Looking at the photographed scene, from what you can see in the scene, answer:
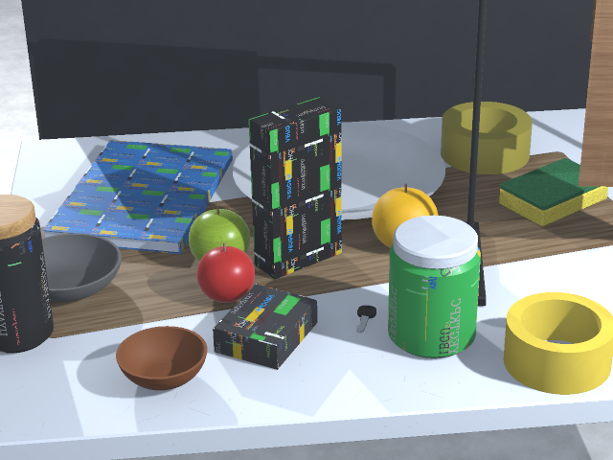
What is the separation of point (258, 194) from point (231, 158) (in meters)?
0.281

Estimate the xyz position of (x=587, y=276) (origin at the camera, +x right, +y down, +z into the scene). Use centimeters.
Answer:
(30.3, 5.0, 139.4)

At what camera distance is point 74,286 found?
4.543 feet

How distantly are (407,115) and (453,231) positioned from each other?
31.63 inches

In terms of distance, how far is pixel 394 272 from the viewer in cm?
124.3

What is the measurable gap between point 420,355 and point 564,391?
14.2 cm

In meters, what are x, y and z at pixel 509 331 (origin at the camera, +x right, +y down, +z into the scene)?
(0.192, 0.096, 1.229)

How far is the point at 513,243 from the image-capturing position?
1455mm

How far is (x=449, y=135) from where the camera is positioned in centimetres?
160.6

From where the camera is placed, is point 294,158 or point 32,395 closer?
point 32,395

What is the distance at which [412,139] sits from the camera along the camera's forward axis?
164.6 cm

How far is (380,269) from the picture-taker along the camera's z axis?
1411mm

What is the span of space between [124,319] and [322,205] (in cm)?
24.3

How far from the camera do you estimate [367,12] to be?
1.939m

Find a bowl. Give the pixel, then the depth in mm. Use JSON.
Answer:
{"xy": [162, 356], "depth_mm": 1267}

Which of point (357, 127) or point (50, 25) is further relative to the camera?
point (50, 25)

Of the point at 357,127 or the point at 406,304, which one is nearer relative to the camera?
the point at 406,304

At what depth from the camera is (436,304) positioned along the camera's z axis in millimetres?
1229
